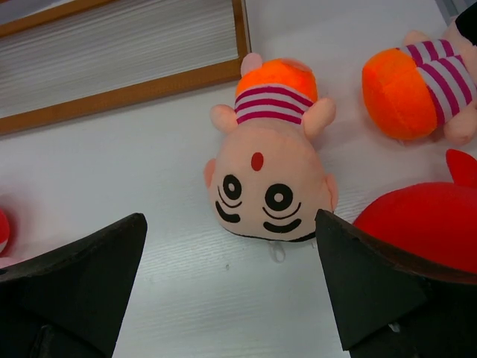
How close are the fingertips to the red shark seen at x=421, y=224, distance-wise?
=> about 16.3 cm
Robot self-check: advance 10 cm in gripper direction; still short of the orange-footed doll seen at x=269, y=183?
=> no
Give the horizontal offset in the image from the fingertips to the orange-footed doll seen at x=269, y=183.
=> 2.8 cm to the right
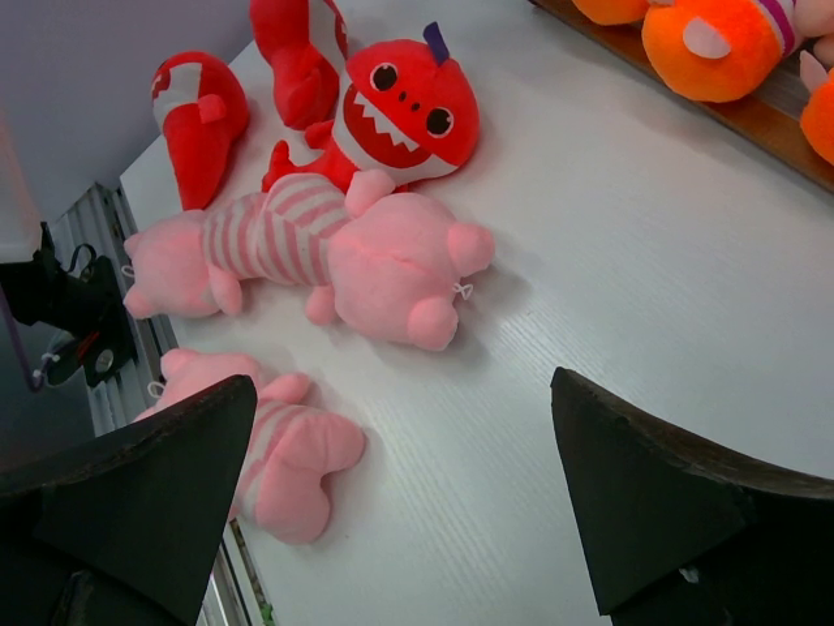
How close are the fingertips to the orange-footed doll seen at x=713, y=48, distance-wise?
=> about 28.5 cm
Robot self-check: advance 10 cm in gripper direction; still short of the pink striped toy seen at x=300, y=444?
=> no
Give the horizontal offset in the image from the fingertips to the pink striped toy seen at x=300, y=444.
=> 7.6 cm to the left
